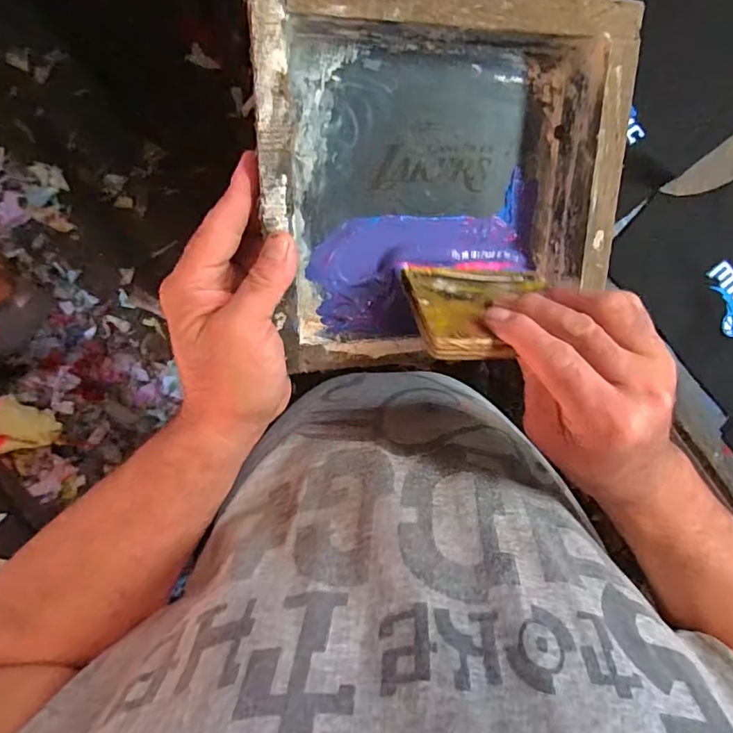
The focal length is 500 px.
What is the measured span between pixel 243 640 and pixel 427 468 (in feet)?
0.467

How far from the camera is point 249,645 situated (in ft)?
0.822

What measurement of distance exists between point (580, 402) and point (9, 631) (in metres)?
0.355

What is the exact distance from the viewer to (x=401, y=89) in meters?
0.320

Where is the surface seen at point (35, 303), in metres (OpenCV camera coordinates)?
(-0.765, -0.154, 1.246)

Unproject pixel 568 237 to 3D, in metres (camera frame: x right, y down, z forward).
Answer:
(0.151, -0.096, 0.354)

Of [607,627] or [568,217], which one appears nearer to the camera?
[607,627]

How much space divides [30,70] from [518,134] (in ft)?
4.712

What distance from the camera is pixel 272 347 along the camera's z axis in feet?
0.963

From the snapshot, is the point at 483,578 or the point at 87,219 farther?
the point at 87,219

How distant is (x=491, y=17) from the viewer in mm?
274

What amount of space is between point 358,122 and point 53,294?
1236 mm

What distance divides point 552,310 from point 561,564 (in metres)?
0.138

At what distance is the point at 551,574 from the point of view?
26.4cm

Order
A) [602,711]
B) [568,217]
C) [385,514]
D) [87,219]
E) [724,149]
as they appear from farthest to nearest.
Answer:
[87,219] → [724,149] → [568,217] → [385,514] → [602,711]

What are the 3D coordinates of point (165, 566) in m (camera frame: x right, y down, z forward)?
(-0.126, 0.126, 0.345)

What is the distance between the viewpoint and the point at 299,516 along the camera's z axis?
33.0 centimetres

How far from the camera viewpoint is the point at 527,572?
0.871 feet

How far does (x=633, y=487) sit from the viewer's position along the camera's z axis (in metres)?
0.287

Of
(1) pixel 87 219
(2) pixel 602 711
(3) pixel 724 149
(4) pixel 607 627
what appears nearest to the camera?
(2) pixel 602 711

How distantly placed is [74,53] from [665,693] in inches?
64.06

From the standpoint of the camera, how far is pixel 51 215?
1.335 m

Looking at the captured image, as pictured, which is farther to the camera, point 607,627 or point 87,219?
point 87,219
